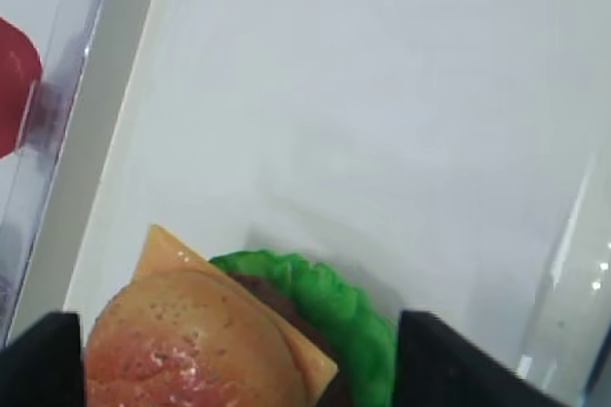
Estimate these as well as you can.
The side of the gripper that the bun near x=199, y=396 is on is the left.
In the gripper's frame, the bun near x=199, y=396's up/down displacement from the approach line is 0.052 metres down.
In the gripper's forward direction, the gap from the tips to the bun near x=199, y=396 measures 0.056 metres.
